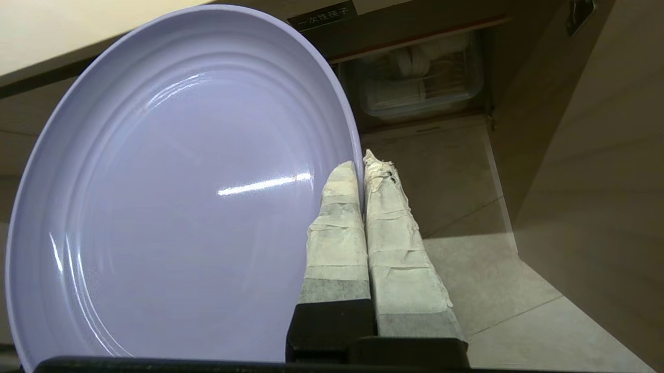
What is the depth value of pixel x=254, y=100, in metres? 0.173 metres
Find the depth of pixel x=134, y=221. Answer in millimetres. 185 millimetres
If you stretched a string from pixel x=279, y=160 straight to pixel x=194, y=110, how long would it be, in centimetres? 5.9 centimetres
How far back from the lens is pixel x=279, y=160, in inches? 6.6 inches
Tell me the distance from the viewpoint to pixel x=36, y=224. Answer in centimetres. 18.0 centimetres
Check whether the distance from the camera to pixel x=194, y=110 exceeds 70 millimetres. yes
